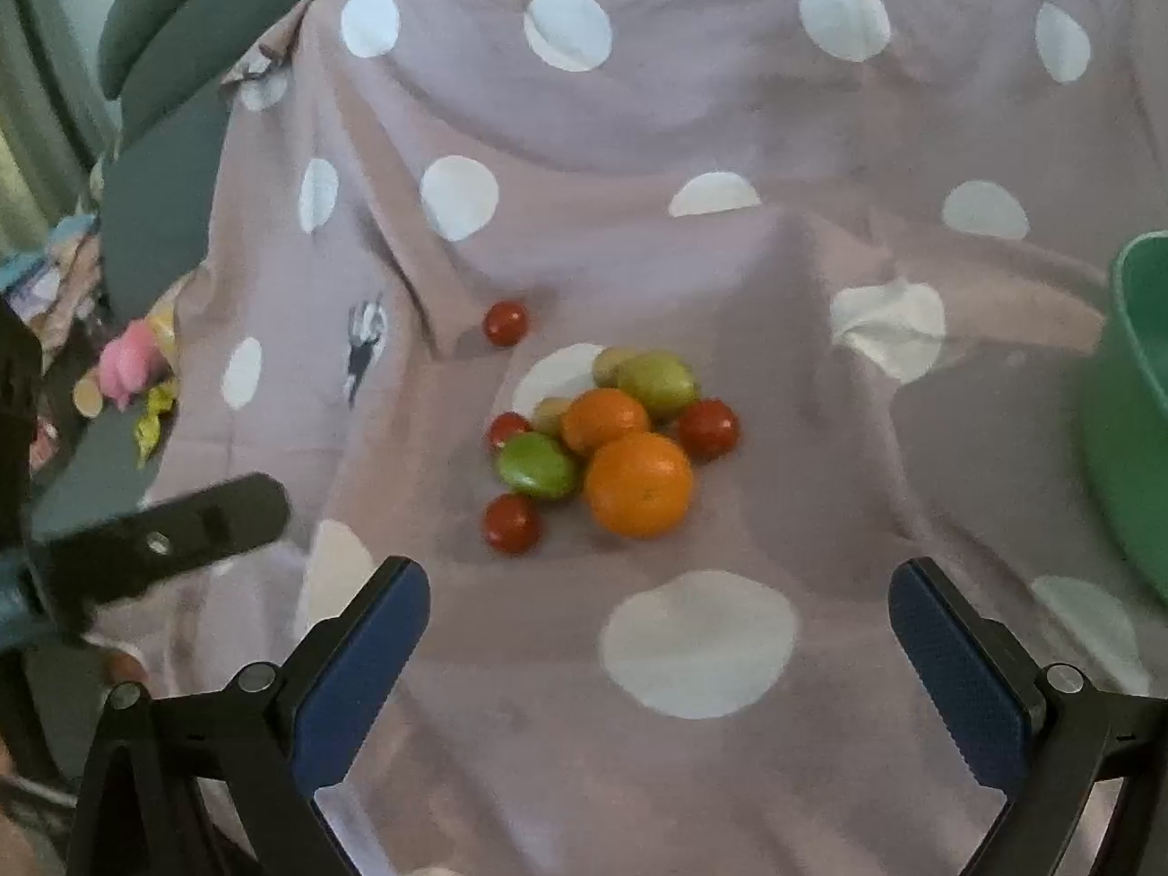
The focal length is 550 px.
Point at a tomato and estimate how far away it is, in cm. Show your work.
Pixel: (511, 520)
Opposite edges: (511, 493), (511, 554)
Size in the image = 554 - 493 = 61 px
True size ~ 2.9 cm
Distance = focal length * true size / size in the image = 550 * 2.9 / 61 = 26.1 cm
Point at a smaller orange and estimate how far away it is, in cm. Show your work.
Pixel: (601, 414)
Opposite edges: (561, 435), (638, 402)
Size in the image = sqrt((638 - 561)**2 + (435 - 402)**2) = 84 px
True size ~ 4.0 cm
Distance = focal length * true size / size in the image = 550 * 4.0 / 84 = 26.2 cm
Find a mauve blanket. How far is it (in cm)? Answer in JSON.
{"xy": [820, 95], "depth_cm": 34.5}
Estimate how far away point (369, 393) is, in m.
0.32
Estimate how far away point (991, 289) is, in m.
0.28
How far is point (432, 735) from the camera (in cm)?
17.3
